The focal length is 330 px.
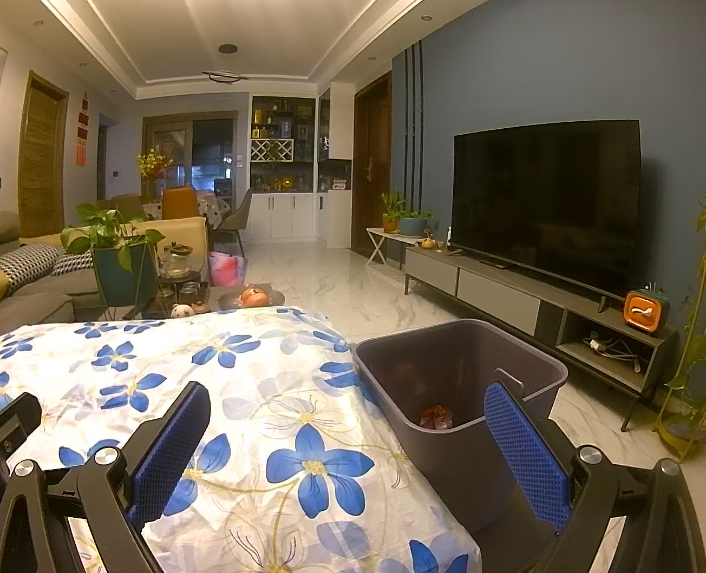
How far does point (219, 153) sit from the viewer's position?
453.6cm

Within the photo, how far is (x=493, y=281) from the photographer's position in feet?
5.67

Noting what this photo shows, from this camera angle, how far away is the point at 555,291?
1466 millimetres

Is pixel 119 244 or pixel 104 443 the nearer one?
pixel 104 443

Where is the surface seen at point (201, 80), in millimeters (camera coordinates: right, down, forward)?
(-2196, -3053, 3876)

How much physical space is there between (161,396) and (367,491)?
0.24 metres

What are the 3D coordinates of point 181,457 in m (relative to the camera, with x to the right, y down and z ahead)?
(-0.050, 0.050, 0.080)

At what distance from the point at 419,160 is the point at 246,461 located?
3.16 meters

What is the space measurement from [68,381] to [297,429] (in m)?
0.31

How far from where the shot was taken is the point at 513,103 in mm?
1818

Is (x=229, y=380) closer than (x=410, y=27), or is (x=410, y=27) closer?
(x=229, y=380)

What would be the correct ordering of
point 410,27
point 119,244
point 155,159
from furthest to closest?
point 155,159, point 410,27, point 119,244

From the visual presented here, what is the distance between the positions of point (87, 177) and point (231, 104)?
7.881 ft

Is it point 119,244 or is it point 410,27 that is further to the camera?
point 410,27

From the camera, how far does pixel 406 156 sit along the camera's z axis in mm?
3212

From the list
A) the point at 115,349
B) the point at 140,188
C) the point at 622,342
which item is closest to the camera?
the point at 115,349

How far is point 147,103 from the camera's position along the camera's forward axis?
3.82 meters

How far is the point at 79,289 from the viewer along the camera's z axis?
52.07 inches

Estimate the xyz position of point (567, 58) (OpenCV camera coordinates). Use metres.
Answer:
(1.261, -1.345, 1.317)

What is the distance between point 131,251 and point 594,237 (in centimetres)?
182.2

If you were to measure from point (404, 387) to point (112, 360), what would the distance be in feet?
1.42

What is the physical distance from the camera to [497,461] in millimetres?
286

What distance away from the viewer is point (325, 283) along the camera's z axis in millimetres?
2950
